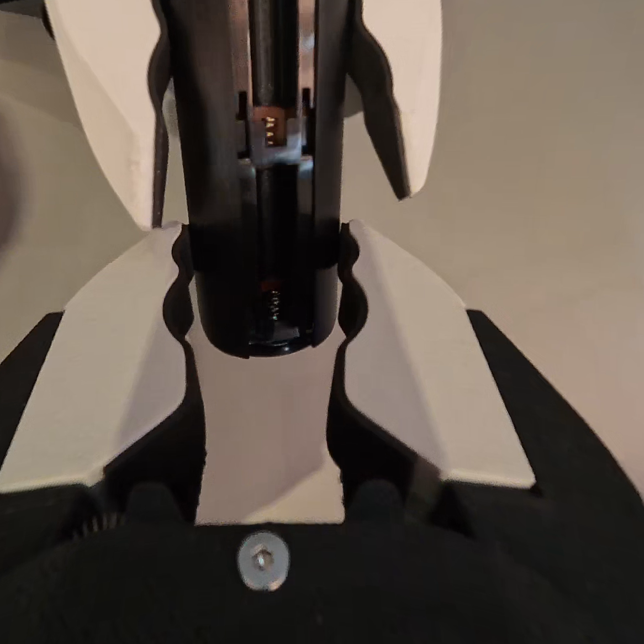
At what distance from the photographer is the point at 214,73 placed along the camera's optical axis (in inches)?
3.63

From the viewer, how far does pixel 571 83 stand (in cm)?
32.0

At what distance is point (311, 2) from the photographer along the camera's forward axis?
0.296 feet

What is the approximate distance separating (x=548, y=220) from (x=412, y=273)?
25.7 cm

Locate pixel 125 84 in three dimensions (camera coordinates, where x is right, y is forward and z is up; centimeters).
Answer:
(-4.3, 8.5, 5.2)

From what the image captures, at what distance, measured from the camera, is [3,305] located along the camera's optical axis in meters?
0.255

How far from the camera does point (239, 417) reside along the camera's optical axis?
28.4 centimetres

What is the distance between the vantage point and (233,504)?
11.20 inches

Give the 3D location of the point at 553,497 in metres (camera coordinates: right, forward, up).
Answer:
(0.030, 0.069, -0.022)

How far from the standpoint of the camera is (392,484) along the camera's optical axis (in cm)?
7.4

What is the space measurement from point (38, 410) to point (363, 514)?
5.2 cm

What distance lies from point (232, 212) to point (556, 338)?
0.903 ft

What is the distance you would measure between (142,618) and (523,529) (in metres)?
0.047

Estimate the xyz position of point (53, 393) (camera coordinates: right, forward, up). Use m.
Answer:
(-0.046, 0.073, -0.012)

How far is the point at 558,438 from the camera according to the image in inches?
3.00

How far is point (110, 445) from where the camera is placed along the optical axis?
0.067 m
